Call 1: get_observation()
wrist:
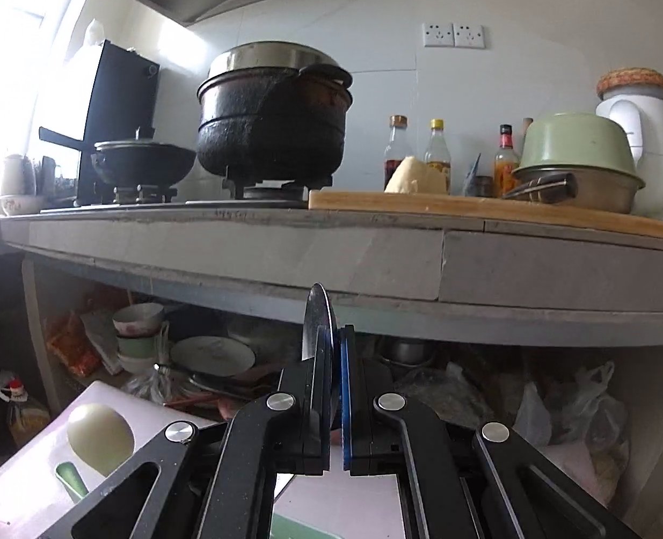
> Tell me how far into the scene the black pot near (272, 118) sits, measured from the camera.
0.432 m
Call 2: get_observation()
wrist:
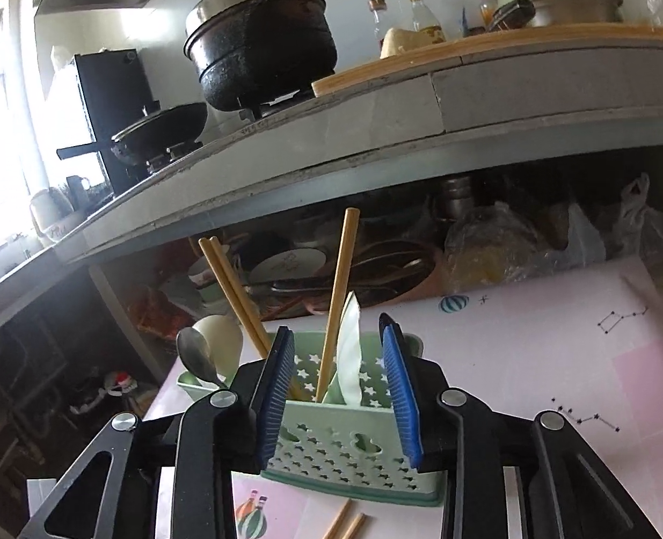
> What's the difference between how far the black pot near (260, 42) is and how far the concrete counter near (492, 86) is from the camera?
0.194 m
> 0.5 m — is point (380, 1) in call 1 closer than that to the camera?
no
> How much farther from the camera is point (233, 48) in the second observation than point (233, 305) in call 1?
0.058 m
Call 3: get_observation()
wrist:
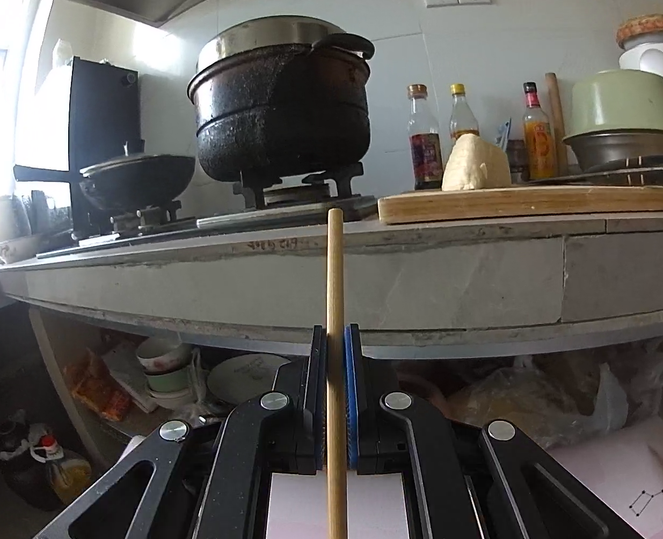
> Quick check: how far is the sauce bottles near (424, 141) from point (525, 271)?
0.485 m
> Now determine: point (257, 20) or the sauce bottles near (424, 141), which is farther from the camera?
the sauce bottles near (424, 141)
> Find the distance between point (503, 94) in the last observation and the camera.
0.590 m
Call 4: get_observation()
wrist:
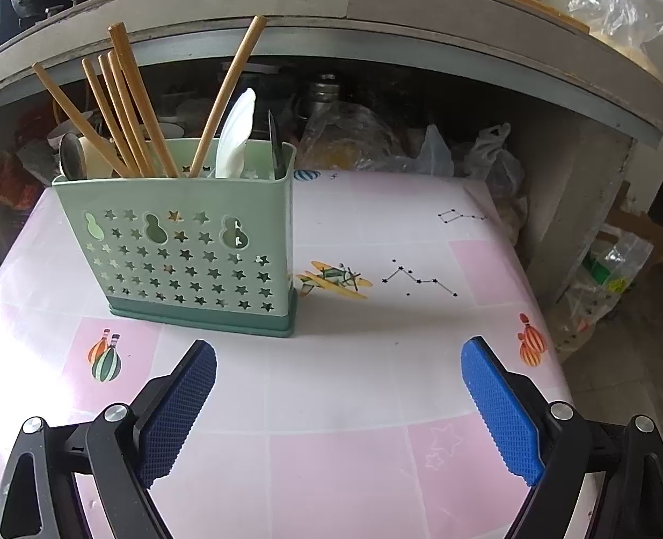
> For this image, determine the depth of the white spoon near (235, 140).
0.168 m
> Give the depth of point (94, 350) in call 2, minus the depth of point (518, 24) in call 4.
0.829 m
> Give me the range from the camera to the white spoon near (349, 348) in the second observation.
0.160 m
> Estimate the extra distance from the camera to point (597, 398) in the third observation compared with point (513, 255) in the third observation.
0.135 m
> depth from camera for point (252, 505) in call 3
0.050 m
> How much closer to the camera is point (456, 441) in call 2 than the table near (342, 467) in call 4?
0.124 m
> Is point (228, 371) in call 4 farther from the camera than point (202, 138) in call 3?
no
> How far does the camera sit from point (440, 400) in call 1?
0.403 m
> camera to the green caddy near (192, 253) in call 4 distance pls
0.210 m
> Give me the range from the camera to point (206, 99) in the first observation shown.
0.465 m
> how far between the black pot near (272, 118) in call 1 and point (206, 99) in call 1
0.144 m
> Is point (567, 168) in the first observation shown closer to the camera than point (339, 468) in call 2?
no
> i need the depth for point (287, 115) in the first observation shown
0.437 m
